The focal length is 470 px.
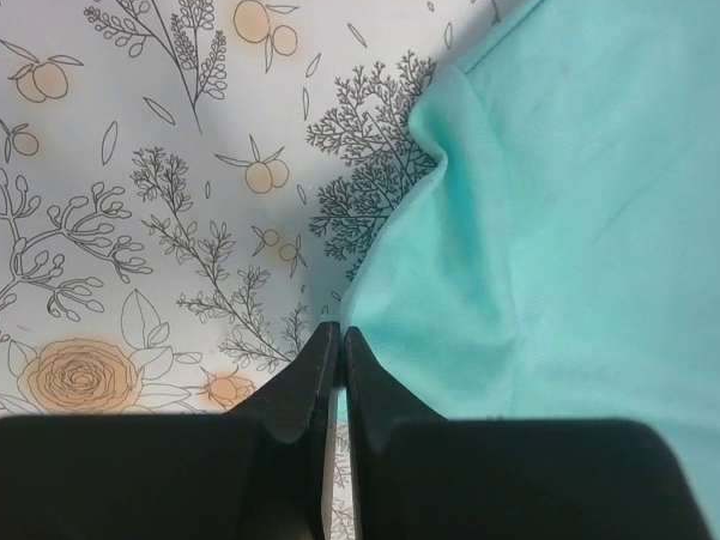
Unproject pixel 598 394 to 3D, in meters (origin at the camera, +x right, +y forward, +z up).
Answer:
(0.128, 0.253, -0.067)

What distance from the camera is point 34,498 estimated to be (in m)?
0.03

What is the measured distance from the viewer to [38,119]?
0.13 metres

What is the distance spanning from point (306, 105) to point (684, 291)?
0.705 ft

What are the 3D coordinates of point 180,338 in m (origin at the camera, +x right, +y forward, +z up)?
(-0.069, 0.178, -0.026)

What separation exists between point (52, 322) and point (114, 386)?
35 millimetres

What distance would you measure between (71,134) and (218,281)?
67mm

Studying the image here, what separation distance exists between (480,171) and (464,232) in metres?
0.02

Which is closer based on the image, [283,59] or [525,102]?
[283,59]

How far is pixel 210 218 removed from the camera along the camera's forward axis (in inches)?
6.36

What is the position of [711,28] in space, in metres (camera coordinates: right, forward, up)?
(0.134, 0.185, 0.092)

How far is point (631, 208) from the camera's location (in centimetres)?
21.2

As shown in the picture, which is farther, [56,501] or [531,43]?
[531,43]

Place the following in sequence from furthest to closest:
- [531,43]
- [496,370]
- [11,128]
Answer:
[496,370]
[531,43]
[11,128]

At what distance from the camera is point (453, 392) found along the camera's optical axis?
0.691ft

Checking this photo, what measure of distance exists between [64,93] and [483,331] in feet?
0.57

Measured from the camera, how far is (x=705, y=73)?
0.632ft

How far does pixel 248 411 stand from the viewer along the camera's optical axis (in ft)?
0.26

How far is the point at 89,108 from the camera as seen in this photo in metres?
0.14

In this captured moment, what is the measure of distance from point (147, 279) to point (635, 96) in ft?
0.65

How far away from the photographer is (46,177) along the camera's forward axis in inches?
5.54

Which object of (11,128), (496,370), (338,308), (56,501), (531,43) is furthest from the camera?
(496,370)

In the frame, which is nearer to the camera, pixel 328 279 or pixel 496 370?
pixel 328 279
